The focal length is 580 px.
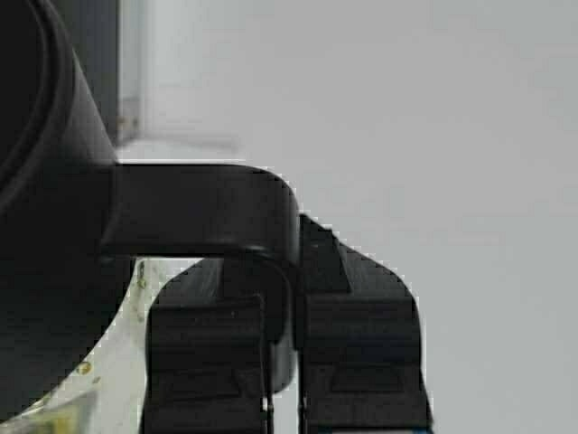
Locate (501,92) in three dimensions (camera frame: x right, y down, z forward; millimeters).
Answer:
(149, -88, 461)

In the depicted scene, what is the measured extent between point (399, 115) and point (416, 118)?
0.014 m

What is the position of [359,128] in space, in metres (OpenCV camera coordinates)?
(0.037, -0.060, 0.472)

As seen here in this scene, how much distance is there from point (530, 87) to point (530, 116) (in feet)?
0.075

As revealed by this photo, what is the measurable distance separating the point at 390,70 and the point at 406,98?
2.5 centimetres

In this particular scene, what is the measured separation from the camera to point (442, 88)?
0.462m

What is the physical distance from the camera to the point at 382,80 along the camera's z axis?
1.521 feet

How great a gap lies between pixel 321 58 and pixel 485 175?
0.543ft

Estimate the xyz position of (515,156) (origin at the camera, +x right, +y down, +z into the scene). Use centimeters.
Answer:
(16.4, -3.7, 47.3)

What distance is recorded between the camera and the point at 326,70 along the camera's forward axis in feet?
1.531

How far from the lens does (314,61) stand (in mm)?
468

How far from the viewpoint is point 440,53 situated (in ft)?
1.504

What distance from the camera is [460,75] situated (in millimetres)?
460

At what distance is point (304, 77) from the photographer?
46.8 centimetres

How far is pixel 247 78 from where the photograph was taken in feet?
1.552

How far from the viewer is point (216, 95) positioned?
475mm
